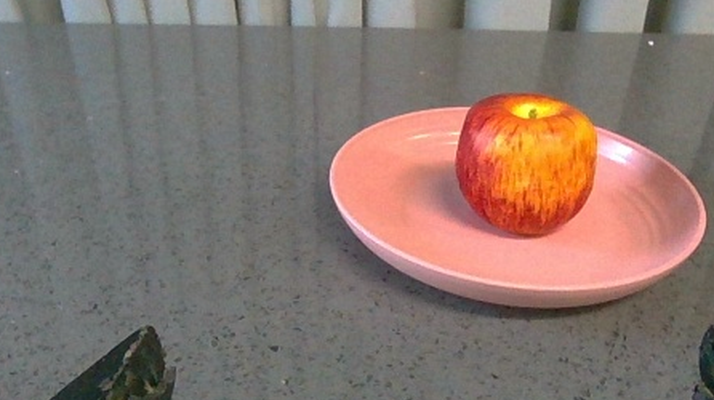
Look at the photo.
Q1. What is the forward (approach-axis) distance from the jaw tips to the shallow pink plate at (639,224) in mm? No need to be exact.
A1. 210 mm

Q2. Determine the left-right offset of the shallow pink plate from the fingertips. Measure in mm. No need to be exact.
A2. 139 mm to the right

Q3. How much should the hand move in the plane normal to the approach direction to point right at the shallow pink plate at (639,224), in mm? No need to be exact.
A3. 139 mm to the right, then 111 mm down

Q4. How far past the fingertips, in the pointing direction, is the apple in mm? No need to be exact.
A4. 197 mm

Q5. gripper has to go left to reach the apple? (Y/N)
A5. N

